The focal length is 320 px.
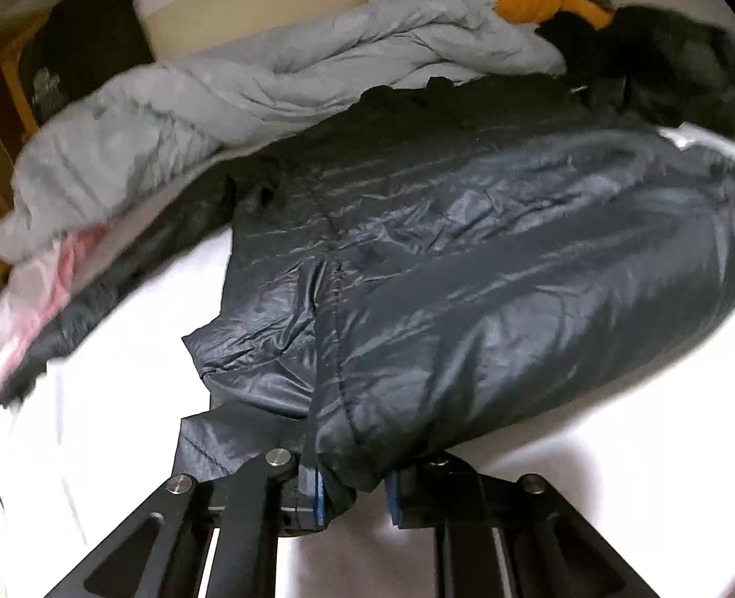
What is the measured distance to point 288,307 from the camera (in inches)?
6.75

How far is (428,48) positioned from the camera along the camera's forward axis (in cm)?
55.6

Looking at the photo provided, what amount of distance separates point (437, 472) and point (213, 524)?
60mm

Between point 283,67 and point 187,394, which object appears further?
point 283,67

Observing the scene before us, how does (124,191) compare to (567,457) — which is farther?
(124,191)

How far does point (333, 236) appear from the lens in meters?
0.222

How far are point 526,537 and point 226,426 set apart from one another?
127 mm

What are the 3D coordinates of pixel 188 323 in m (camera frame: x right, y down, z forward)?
(-0.137, 0.018, 0.220)

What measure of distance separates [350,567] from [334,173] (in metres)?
0.317

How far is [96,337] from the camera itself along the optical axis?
240mm

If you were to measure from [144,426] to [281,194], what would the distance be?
250 mm

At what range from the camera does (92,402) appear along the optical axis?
7.05 inches

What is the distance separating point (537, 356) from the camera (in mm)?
82

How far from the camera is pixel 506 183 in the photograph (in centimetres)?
21.0

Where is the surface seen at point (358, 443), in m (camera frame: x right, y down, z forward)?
(-0.002, 0.037, 0.077)

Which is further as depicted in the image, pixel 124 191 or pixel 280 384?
pixel 124 191

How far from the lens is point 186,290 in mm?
254

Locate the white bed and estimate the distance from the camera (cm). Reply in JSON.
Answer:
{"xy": [588, 460], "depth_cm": 9.0}
